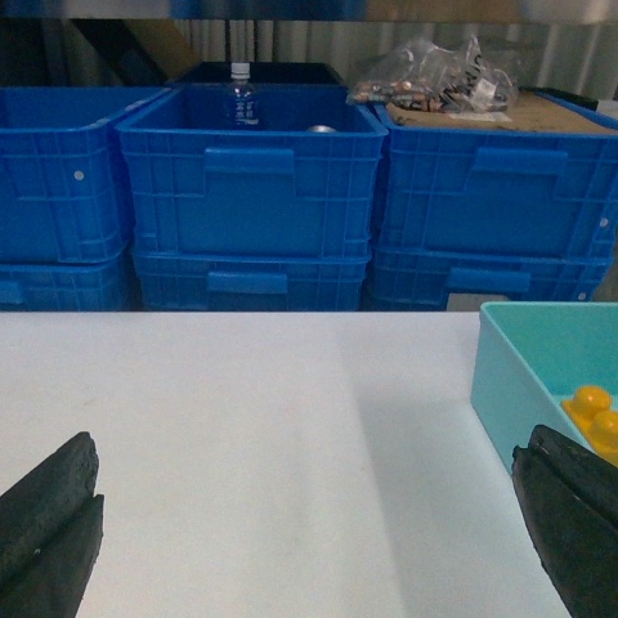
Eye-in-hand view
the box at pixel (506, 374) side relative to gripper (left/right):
right
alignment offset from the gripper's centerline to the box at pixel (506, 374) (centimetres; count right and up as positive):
(18, -17)
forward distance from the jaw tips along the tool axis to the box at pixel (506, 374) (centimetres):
26
